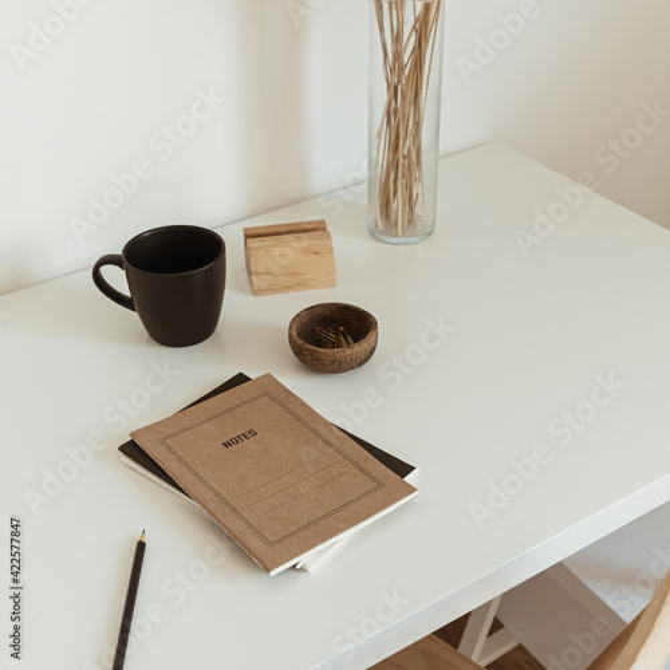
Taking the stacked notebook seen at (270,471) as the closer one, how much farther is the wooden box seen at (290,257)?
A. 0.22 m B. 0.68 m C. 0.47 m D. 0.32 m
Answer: A
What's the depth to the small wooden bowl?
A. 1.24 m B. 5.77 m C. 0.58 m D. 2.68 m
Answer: A
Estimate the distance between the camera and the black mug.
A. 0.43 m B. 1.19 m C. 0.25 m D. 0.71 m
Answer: B
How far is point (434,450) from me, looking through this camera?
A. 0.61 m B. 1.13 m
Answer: B
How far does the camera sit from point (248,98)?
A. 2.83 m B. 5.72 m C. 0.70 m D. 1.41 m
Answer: D
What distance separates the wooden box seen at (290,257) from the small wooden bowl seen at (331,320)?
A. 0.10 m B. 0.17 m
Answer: A
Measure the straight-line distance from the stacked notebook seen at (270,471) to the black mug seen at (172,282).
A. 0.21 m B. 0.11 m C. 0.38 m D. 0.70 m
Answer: A
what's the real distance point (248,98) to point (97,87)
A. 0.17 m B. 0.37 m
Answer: A
